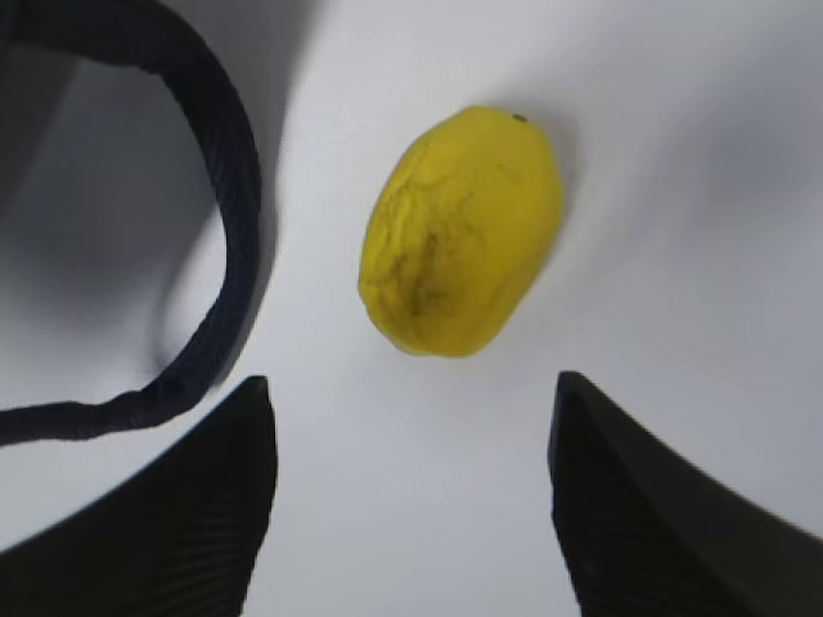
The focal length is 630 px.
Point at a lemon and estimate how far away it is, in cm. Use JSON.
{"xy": [467, 215], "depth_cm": 14.8}
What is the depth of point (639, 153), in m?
0.176
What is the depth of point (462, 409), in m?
0.203
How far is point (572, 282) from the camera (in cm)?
18.7
